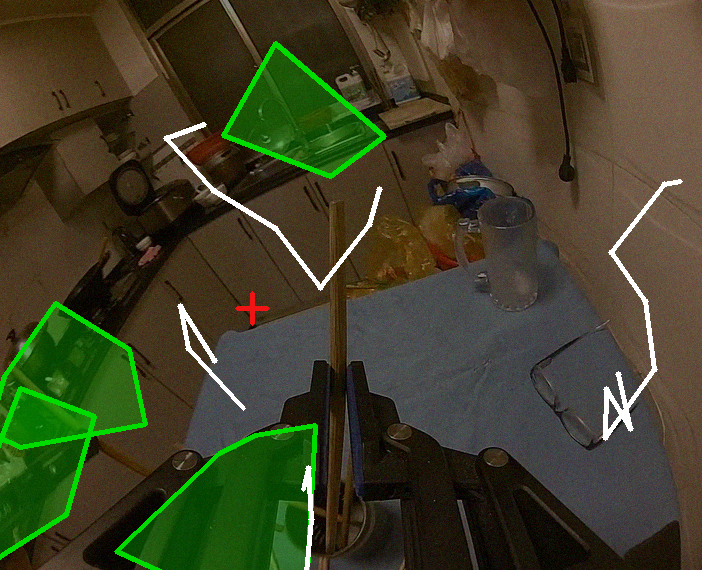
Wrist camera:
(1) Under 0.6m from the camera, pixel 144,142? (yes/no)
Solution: No.
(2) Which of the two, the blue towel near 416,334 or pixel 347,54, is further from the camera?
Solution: Pixel 347,54.
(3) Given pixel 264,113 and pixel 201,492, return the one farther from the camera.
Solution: Pixel 264,113.
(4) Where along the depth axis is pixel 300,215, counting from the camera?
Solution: 1.44m.
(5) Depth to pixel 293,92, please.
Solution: 1.58m.
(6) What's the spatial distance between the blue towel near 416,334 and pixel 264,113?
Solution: 1.73m.
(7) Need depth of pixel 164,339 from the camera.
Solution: 1.14m.
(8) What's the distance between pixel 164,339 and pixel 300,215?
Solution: 0.84m.
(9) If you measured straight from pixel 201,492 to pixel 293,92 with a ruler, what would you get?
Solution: 1.96m.
